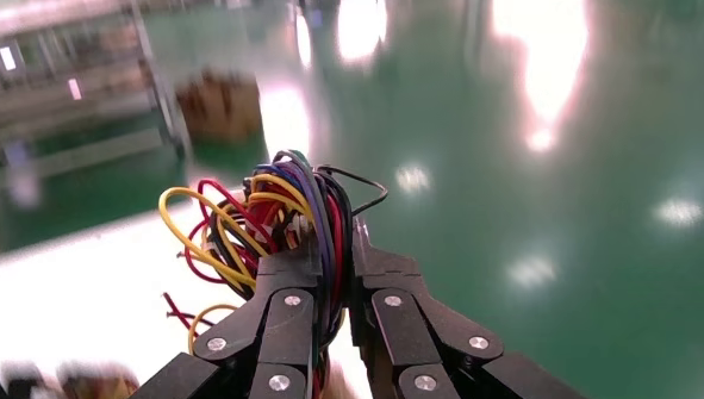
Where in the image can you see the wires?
(266, 206)

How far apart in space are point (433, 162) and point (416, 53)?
171.4 centimetres

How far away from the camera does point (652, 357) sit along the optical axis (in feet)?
5.015

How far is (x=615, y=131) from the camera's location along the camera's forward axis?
106.11 inches

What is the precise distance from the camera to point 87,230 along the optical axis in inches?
88.97

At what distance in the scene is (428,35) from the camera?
4382 mm

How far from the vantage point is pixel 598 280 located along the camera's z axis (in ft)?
5.919

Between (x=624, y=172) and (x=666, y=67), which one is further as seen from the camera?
(x=666, y=67)

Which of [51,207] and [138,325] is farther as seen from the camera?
[51,207]

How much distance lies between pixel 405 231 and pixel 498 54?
2.224m

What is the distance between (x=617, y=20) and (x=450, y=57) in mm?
1412

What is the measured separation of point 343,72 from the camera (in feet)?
12.532

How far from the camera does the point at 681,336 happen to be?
1.585 m

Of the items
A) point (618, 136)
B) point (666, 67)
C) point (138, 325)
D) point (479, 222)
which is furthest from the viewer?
point (666, 67)

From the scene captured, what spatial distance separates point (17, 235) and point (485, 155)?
2250 millimetres

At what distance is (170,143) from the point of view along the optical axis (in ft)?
9.742

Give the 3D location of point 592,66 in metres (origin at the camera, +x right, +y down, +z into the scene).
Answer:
(1.503, -0.836, 3.488)

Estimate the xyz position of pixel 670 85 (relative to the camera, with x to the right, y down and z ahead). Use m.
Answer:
(1.764, -0.633, 3.124)
